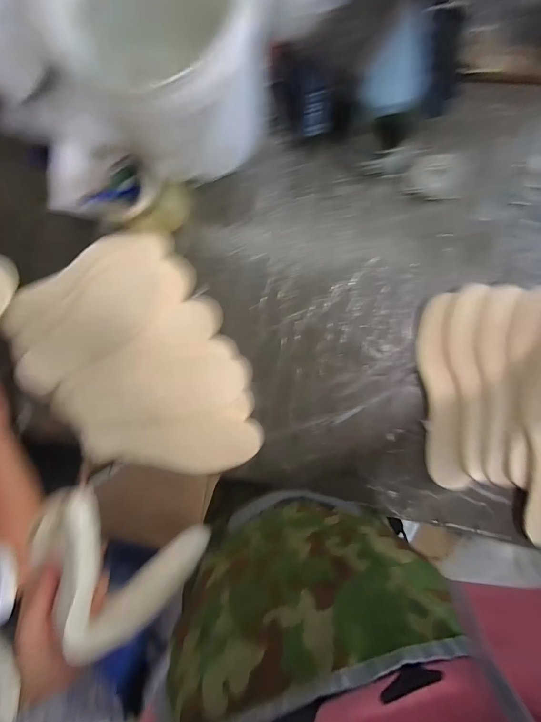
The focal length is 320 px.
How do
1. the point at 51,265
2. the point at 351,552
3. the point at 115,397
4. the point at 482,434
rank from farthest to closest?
1. the point at 51,265
2. the point at 115,397
3. the point at 482,434
4. the point at 351,552

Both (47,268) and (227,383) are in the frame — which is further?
(47,268)

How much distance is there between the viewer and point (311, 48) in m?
0.393

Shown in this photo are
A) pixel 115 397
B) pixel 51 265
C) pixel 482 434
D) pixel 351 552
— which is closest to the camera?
pixel 351 552

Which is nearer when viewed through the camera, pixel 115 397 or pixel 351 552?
pixel 351 552

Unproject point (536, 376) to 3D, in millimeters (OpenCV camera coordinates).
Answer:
(364, 21, 432)

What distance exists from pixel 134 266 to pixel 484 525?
2.139 ft

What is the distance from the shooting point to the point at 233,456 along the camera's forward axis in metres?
0.498

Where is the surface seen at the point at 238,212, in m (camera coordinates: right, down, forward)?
(-0.049, -0.229, 0.487)

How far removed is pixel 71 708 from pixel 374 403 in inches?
18.06

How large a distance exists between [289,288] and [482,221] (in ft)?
0.958

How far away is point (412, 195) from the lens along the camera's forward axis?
0.463 m

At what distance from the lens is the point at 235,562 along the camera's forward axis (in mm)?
300

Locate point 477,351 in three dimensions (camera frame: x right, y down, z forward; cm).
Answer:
(29.6, -1.3, 45.0)

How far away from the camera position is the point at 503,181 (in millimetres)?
438

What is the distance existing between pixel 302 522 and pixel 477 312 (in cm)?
36.8

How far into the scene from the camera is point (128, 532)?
101.0cm

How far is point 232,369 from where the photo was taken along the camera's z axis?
499 millimetres

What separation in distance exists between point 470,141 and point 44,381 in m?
0.716

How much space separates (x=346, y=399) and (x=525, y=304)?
0.909ft

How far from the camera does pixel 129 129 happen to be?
0.441m

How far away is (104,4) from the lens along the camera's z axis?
36.5cm

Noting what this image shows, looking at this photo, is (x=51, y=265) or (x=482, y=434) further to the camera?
(x=51, y=265)
